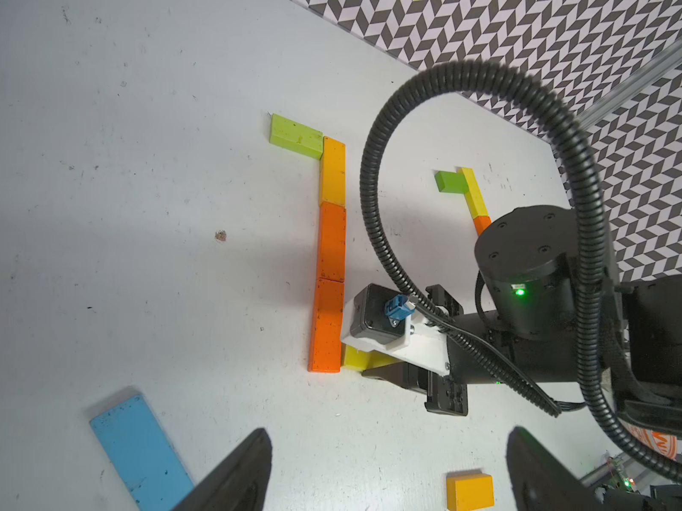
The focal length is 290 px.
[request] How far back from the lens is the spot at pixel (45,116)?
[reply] The depth is 10.7 in.
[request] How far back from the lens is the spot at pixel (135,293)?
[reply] The depth is 9.9 in.
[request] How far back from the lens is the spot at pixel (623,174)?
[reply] The depth is 24.6 in.
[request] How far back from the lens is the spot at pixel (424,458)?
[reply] The depth is 11.7 in.
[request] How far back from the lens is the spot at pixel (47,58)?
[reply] The depth is 11.4 in.
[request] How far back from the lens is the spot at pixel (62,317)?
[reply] The depth is 9.0 in.
